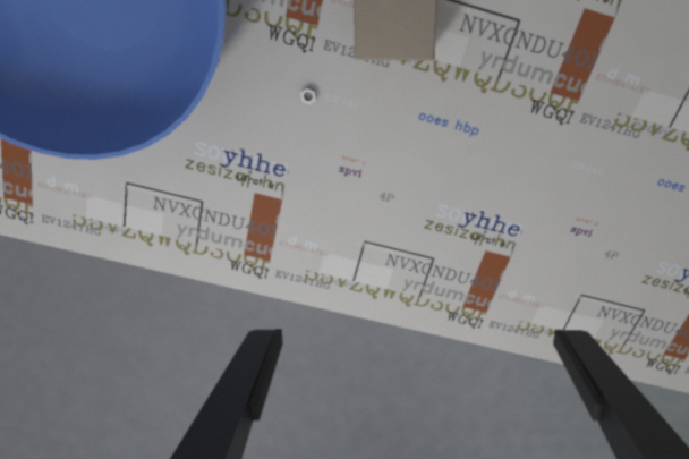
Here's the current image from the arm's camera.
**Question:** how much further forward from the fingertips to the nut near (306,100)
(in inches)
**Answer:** 9.0 inches.

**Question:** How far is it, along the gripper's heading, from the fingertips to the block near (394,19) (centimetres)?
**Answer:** 18.6 centimetres more.

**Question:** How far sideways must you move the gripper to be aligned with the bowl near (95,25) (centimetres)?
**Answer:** Maybe 19.3 centimetres to the left.

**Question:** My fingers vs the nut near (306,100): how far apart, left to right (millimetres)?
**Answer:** 61 millimetres to the left or so.

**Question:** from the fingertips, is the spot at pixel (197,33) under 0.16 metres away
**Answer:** nope

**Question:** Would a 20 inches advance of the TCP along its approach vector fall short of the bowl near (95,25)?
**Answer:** nope

